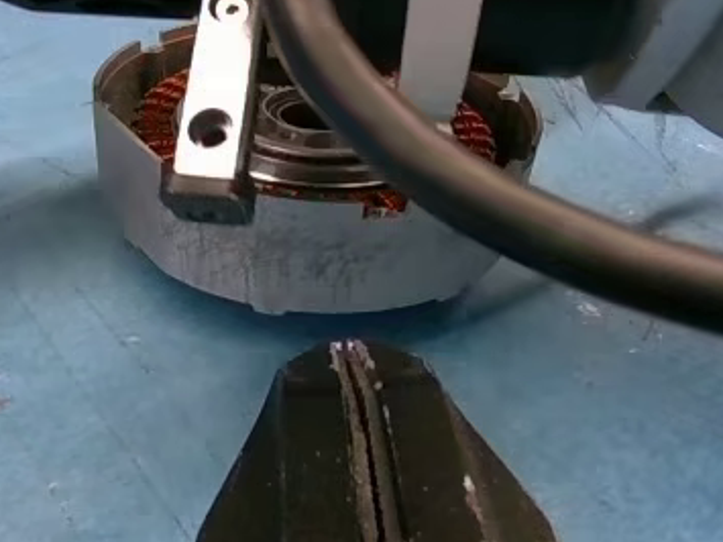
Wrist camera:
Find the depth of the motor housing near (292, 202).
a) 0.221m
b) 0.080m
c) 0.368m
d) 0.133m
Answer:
d
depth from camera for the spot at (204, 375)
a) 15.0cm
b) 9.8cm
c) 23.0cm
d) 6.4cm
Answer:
a
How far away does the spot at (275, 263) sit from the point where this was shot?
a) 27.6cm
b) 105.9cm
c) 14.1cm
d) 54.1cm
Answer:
c
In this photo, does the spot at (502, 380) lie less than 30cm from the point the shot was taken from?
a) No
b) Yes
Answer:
b
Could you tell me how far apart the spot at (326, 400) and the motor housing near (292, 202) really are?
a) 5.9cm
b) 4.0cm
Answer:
a
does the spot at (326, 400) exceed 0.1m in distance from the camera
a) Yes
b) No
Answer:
b
